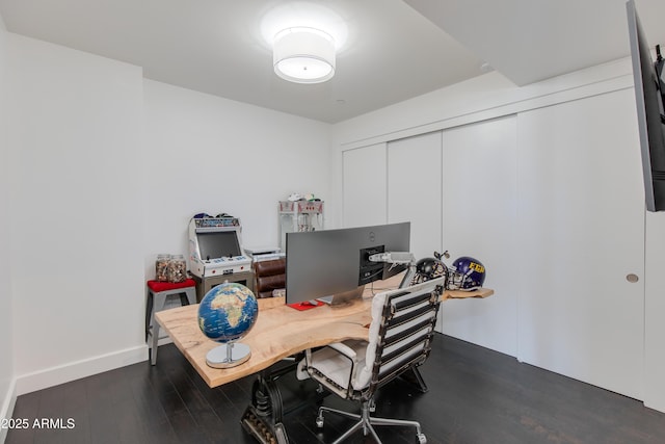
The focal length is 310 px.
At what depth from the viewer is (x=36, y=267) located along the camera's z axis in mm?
2402

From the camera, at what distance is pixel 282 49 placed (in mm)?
2125

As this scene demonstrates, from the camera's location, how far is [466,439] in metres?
1.87

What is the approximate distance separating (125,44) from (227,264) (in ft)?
6.76

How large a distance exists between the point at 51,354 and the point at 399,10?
12.0 ft

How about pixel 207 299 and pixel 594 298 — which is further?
pixel 594 298

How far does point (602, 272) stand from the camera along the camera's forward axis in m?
2.39

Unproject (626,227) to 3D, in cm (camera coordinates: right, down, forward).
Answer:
(218, 4, 228)

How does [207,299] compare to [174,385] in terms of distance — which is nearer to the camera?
[207,299]

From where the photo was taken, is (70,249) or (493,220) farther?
(493,220)

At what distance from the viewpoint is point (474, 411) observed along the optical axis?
213 centimetres

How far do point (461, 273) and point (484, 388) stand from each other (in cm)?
90

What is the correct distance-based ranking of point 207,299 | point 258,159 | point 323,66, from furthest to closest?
point 258,159 → point 323,66 → point 207,299

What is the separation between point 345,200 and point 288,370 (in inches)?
111

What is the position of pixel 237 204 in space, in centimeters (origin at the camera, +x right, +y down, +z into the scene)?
(-117, -22, 378)

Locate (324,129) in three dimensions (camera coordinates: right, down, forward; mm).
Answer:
(-119, -1411, 4691)

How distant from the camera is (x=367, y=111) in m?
4.13

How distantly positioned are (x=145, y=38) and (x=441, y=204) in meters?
3.11

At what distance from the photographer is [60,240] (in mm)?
2486

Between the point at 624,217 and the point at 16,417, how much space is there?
4.52 m

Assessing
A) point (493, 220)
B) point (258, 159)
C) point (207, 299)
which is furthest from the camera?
point (258, 159)

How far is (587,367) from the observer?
2.47 m

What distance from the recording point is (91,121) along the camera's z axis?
261 cm
